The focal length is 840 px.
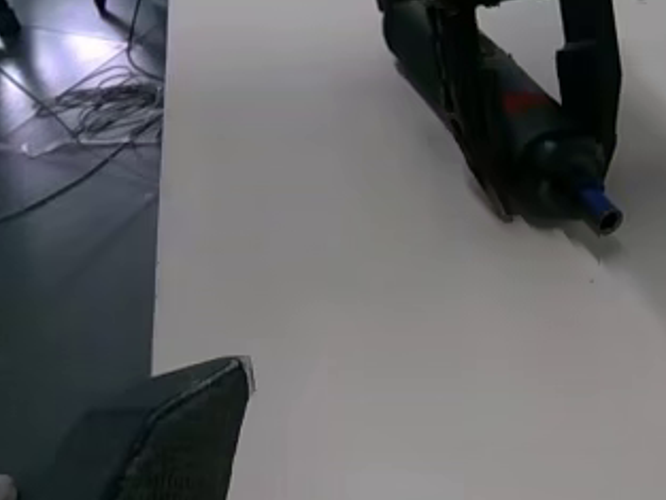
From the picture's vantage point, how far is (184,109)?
406 mm

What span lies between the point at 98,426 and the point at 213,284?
0.23m

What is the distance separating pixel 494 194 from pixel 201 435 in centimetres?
23.0

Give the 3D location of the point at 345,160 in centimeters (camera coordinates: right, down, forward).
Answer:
(0.6, -3.7, 35.1)

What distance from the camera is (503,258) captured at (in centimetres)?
28.8

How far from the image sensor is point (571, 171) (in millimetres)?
277

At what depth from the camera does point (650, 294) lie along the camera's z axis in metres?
0.26

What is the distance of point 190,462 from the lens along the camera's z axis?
8.4 centimetres

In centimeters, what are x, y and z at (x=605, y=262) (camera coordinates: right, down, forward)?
(9.3, 0.4, 27.6)

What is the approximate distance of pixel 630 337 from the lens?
249 millimetres

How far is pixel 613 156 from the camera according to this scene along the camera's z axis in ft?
1.04

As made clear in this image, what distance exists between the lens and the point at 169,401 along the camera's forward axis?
8.3cm

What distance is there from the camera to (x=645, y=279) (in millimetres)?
266

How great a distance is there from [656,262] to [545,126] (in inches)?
2.38

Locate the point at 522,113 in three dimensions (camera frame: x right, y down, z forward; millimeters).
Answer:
(67, -48, 291)

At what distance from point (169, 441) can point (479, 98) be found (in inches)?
9.12

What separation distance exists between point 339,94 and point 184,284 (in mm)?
129
